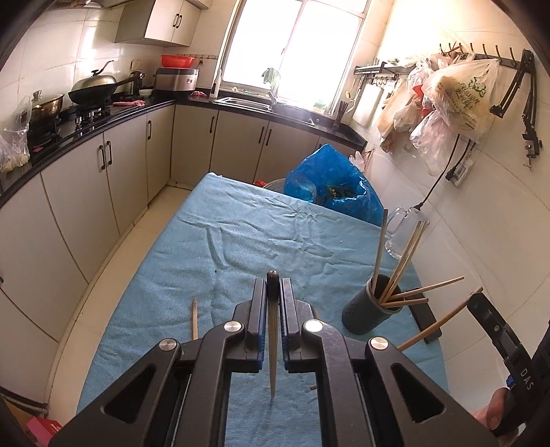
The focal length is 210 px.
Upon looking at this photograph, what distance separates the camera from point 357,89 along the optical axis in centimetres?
142.2

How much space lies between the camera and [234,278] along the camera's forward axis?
37.3 cm

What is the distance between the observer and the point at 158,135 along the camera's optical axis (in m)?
1.202

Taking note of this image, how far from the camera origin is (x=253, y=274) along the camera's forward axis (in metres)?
0.394

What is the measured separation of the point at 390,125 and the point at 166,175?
1.658 m

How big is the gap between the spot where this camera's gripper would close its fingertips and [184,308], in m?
0.237

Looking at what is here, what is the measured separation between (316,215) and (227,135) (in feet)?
3.670

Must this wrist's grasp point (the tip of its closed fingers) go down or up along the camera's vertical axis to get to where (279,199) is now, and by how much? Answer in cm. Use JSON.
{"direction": "up", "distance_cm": 12.3}

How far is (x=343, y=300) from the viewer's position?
40.4 cm

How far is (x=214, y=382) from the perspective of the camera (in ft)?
0.163

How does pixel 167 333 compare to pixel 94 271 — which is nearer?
pixel 167 333

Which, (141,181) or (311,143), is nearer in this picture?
(141,181)

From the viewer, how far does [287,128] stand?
1.347 meters

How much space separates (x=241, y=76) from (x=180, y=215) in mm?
1873

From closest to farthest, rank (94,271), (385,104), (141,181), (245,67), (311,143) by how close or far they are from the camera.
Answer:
(94,271)
(385,104)
(141,181)
(311,143)
(245,67)

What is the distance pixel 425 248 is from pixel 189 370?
0.847 meters

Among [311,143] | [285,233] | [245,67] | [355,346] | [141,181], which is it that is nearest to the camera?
[355,346]

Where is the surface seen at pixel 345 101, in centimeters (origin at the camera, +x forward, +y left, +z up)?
(153.3, -64.2, 112.9)

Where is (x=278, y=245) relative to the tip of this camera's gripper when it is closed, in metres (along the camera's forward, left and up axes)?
(0.340, -0.012, 0.000)

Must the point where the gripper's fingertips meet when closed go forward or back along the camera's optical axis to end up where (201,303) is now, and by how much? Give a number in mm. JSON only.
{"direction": "forward", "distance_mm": 186}

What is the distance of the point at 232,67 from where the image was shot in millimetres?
1564

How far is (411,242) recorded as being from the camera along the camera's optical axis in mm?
328

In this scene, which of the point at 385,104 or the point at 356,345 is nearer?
the point at 356,345

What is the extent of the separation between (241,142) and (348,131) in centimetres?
94.3

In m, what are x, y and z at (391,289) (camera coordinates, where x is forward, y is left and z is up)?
(0.326, -0.212, -0.106)

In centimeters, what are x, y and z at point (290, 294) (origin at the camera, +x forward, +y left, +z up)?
(10.4, -0.9, -3.3)

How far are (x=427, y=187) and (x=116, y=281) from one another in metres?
1.616
